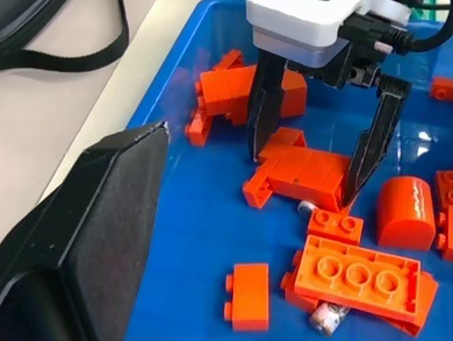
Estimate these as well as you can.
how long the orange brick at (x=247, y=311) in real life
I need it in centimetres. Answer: 3.1
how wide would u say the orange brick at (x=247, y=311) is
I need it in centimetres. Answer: 1.7
